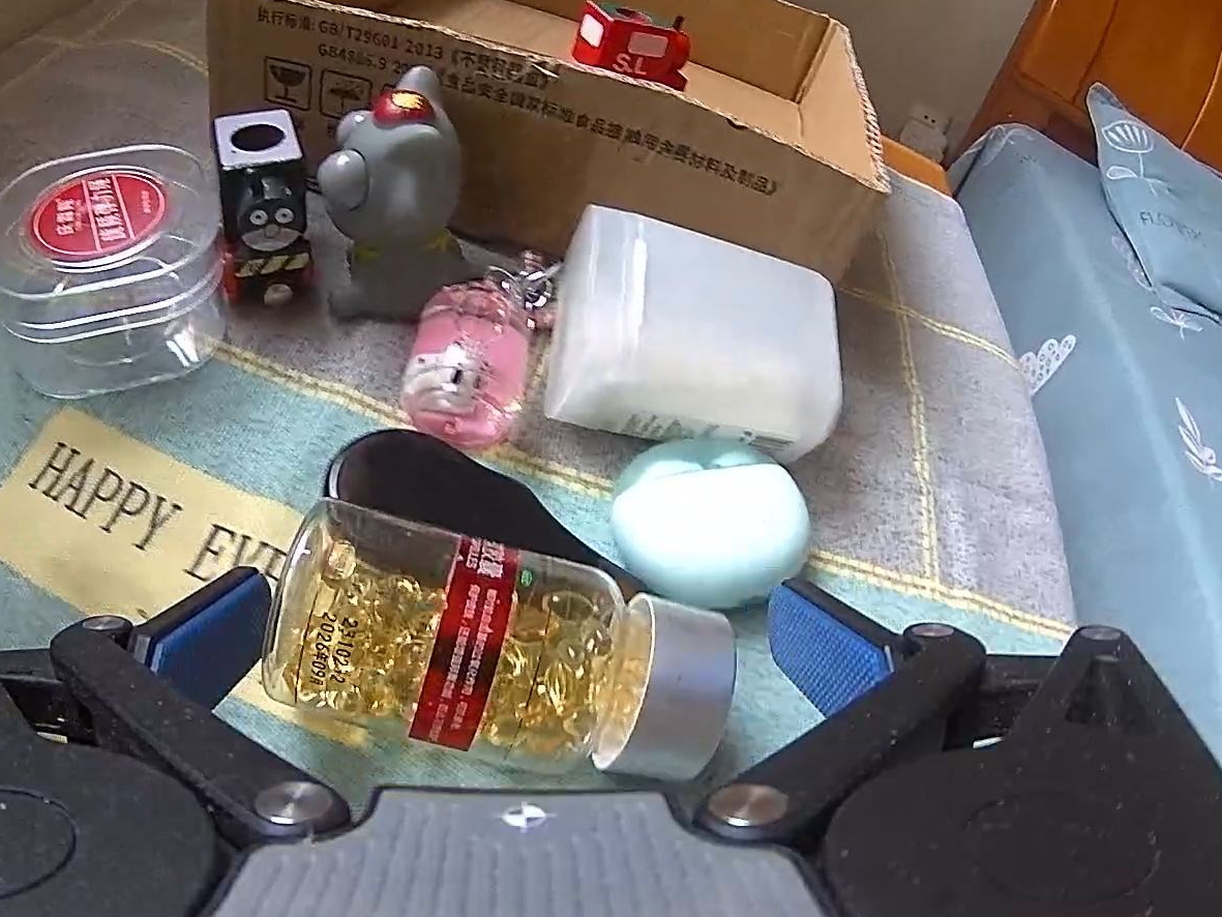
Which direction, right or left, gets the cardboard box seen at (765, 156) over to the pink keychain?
left
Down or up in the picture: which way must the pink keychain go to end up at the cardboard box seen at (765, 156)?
up
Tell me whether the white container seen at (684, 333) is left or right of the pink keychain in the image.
right
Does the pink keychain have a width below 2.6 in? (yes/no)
yes
